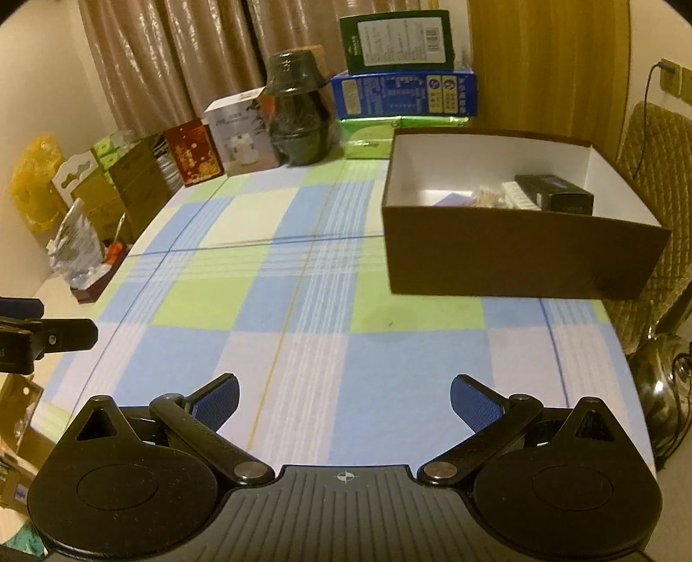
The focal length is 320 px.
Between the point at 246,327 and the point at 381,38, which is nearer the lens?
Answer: Measured from the camera, the closer of the point at 381,38 and the point at 246,327 is the point at 246,327.
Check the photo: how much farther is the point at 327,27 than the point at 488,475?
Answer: The difference in camera distance, the point at 327,27 minus the point at 488,475, is 1.054 m.
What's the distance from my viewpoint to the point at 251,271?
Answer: The depth of the point at 251,271 is 0.448 m.
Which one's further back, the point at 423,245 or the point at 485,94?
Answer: Between the point at 423,245 and the point at 485,94, the more distant from the lens is the point at 485,94.
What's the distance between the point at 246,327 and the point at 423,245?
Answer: Measured in 3D, the distance from the point at 246,327 to the point at 423,245 is 0.222 m.
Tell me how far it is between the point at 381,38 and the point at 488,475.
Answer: The straight-line distance between the point at 381,38 and the point at 488,475 is 0.633 m.
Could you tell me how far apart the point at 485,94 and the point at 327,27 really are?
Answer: The point at 485,94 and the point at 327,27 are 0.993 m apart.
